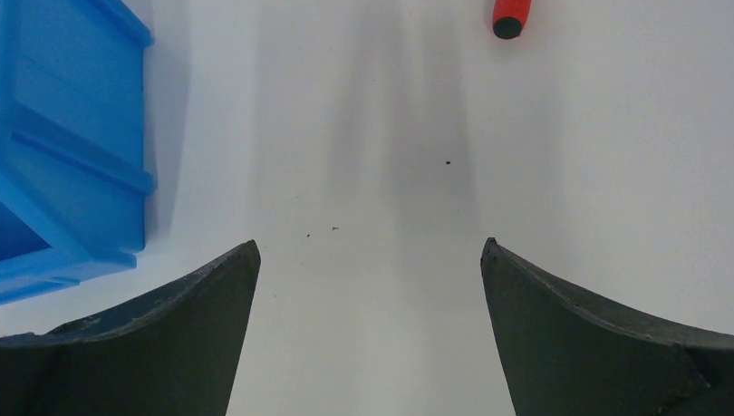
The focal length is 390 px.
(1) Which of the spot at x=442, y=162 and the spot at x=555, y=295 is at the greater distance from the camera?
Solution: the spot at x=442, y=162
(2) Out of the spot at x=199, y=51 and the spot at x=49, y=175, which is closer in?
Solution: the spot at x=49, y=175
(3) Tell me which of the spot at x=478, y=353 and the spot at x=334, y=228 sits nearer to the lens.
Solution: the spot at x=478, y=353
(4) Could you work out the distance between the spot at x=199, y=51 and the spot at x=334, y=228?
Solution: around 7.6in
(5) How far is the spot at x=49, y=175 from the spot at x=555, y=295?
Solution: around 9.8in
